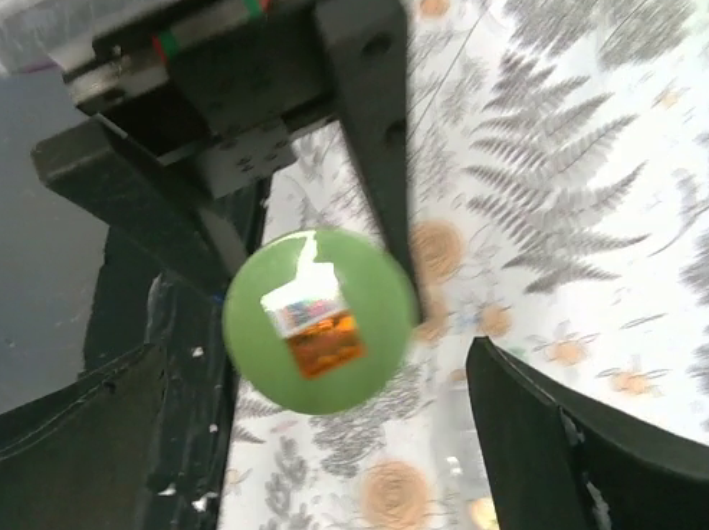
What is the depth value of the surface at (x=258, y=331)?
14.6 cm
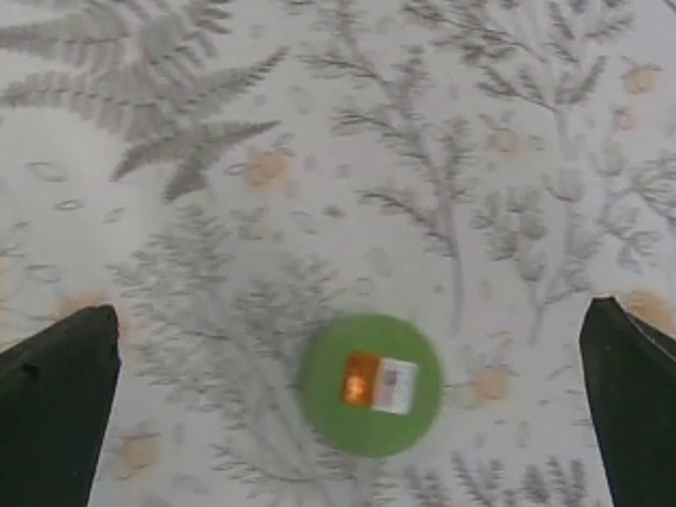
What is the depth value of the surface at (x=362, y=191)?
31.2 cm
